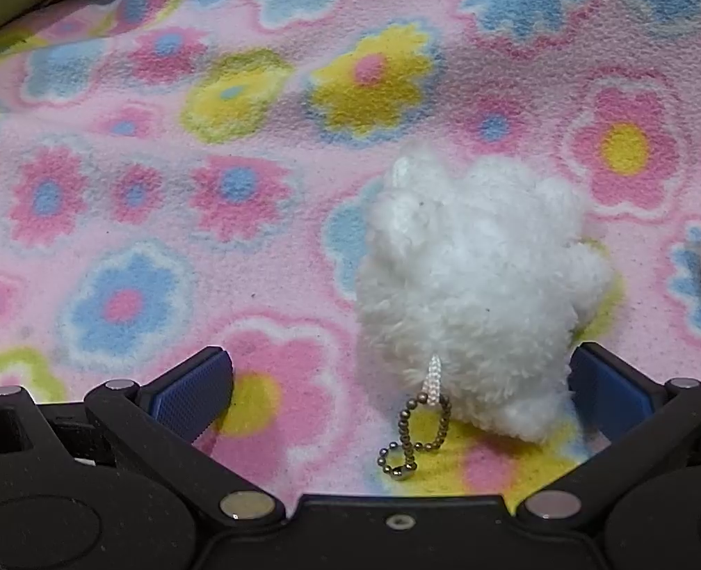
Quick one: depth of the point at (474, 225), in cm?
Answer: around 11 cm
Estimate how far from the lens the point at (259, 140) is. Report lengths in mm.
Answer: around 217 mm
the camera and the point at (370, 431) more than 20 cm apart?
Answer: no
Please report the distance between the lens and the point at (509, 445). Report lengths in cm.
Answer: around 12 cm
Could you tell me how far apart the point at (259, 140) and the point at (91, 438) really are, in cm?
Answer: around 16 cm
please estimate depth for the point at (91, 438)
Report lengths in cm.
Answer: around 9 cm
